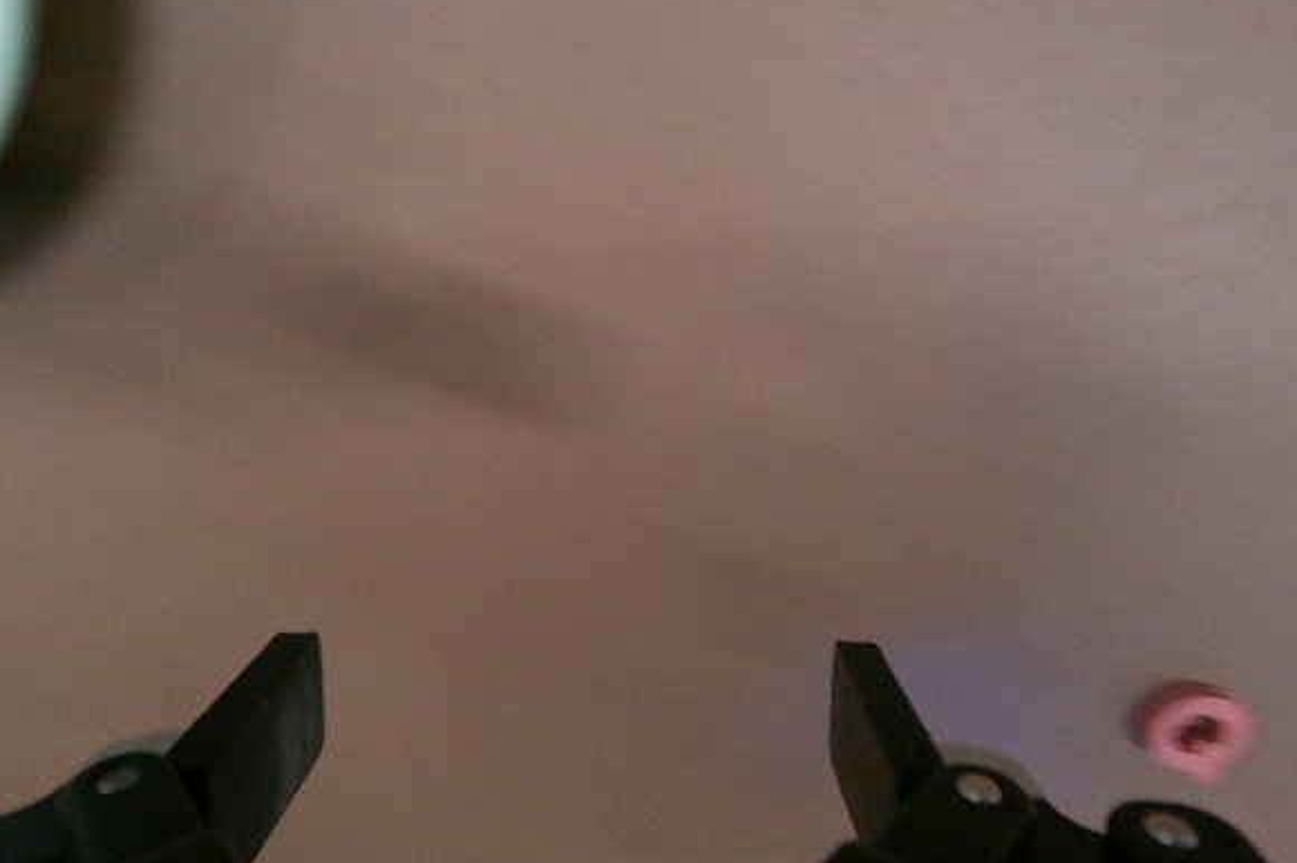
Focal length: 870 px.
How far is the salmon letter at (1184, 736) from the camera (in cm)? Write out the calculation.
Physical span ≈ 3.3 cm
Edge pixels: (1167, 766), (1214, 687)
Span in the image = √((1214 - 1167)² + (766 - 687)²) = 92 px
Depth = focal length · physical span / span in the image = 870 · 3.3 / 92 = 31.2 cm
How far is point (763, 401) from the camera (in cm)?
26.5
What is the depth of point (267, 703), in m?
0.128
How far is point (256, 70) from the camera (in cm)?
23.1
